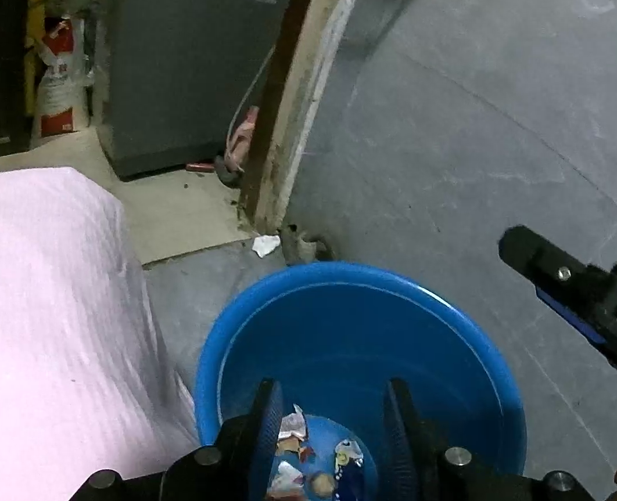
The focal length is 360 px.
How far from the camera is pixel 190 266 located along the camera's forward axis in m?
0.845

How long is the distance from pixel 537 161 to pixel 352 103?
1.449 feet

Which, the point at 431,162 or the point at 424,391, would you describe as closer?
the point at 424,391

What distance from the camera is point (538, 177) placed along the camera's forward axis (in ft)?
1.536

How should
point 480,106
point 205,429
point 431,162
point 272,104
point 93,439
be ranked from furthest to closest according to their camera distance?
point 272,104
point 431,162
point 480,106
point 205,429
point 93,439

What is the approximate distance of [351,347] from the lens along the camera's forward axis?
1.249 feet

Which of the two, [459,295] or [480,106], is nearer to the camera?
[480,106]

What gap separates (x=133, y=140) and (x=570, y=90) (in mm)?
1055

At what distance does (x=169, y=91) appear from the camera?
0.883m

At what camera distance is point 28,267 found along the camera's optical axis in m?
0.132

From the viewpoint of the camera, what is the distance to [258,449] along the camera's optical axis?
0.082 m

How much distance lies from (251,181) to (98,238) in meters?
0.770

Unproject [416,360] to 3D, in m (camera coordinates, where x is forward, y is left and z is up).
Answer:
(0.351, -0.114, -0.115)

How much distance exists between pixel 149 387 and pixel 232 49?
984 millimetres

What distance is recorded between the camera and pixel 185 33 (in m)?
0.782

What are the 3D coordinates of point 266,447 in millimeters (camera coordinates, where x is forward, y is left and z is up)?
(90, 13, -55)

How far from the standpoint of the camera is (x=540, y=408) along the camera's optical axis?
50.7 cm

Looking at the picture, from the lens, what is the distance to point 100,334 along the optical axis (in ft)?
0.437

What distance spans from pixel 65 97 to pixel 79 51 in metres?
0.189

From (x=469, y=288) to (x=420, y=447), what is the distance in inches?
23.77

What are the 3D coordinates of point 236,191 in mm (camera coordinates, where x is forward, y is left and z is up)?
(1101, 225, 189)

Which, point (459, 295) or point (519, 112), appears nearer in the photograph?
point (519, 112)

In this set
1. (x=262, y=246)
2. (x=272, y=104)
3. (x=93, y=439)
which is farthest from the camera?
(x=262, y=246)
